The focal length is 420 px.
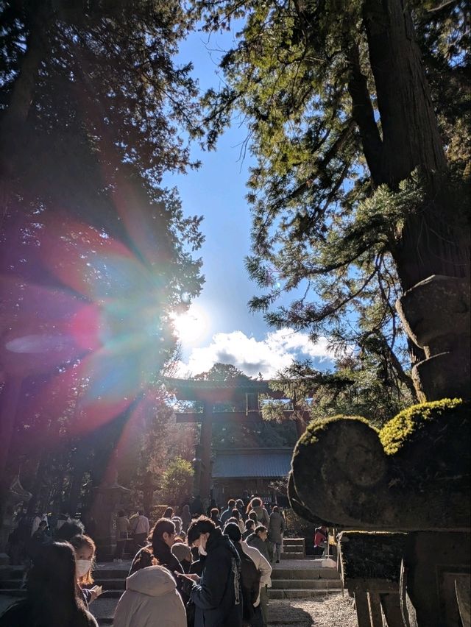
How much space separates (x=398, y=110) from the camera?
266 cm

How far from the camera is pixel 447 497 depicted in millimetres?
1136

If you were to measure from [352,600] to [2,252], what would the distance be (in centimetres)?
958

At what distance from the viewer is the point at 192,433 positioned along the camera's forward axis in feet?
123

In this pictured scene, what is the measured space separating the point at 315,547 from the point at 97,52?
51.5 feet

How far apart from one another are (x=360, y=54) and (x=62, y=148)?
21.6 ft

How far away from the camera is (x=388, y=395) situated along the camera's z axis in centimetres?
413

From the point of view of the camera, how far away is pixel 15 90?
789cm

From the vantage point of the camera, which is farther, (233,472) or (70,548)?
(233,472)

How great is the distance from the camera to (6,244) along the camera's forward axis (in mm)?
9070

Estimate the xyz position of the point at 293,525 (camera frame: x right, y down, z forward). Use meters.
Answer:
(2.45, 9.00, 17.64)

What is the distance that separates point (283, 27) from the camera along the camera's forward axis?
3.44m

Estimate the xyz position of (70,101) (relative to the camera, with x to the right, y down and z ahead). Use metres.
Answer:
(-3.76, -4.81, 9.47)

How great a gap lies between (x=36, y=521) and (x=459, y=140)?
12717mm

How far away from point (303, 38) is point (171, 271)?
9200mm

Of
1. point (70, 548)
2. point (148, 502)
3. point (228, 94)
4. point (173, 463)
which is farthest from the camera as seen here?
point (173, 463)

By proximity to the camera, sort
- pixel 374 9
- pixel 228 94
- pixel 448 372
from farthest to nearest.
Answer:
pixel 228 94 → pixel 374 9 → pixel 448 372

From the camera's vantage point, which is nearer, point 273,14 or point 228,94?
point 273,14

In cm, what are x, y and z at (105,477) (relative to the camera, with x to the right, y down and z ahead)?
(-450, 567, 1442)

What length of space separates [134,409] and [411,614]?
14.8 m

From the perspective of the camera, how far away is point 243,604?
3.64 meters

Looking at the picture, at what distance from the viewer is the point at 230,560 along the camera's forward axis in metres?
3.06

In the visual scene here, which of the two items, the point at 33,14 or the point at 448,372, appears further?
the point at 33,14
